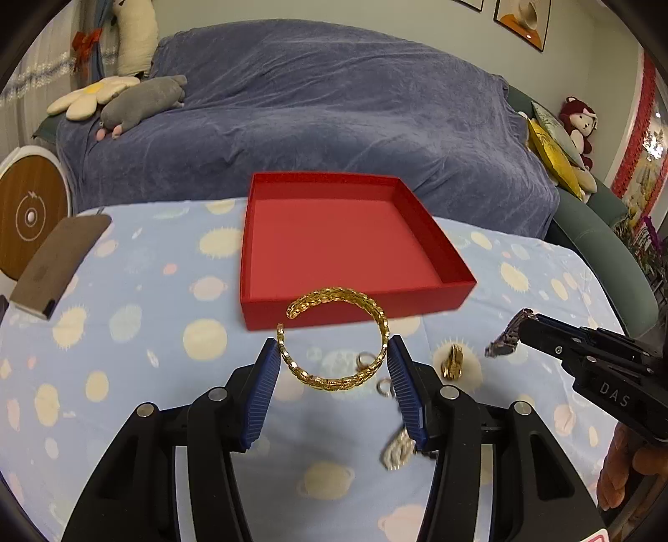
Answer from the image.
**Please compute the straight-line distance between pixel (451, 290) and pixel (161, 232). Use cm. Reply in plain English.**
About 37.9 cm apart.

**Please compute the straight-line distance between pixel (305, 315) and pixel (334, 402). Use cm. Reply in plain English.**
About 8.2 cm apart.

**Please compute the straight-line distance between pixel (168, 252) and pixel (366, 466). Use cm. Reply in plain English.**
About 32.3 cm apart.

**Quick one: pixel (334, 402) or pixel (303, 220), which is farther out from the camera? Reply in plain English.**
Pixel (303, 220) is further.

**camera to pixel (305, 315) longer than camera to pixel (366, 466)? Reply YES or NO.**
YES

